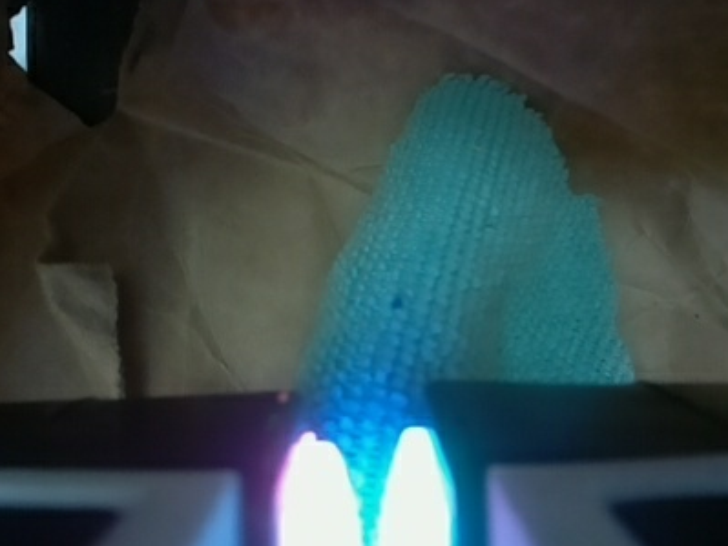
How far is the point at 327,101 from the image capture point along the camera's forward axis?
4.52 inches

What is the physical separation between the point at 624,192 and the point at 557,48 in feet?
0.118

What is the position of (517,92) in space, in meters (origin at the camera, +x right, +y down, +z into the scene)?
(0.028, -0.033, 0.108)

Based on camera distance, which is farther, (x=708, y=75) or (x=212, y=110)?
(x=212, y=110)

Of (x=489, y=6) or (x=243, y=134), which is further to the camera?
(x=243, y=134)

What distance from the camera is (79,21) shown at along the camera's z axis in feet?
0.343

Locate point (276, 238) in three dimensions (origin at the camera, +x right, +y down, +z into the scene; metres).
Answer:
(-0.017, -0.007, 0.120)

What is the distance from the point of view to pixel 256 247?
118 millimetres

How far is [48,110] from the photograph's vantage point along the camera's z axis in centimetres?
11.3

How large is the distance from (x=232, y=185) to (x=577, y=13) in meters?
0.071

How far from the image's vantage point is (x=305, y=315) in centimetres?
11.7

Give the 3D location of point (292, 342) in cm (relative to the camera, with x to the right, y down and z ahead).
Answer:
(-1.3, 1.3, 11.5)

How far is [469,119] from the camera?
0.105 meters

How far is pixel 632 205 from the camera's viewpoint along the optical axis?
0.388ft

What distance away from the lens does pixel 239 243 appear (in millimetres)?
118

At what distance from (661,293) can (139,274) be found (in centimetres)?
10.2

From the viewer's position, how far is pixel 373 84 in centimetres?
11.1

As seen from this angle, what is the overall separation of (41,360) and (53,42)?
0.060 metres

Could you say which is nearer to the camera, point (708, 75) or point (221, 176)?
point (708, 75)

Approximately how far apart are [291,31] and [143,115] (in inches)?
1.41

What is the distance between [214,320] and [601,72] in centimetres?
8.0
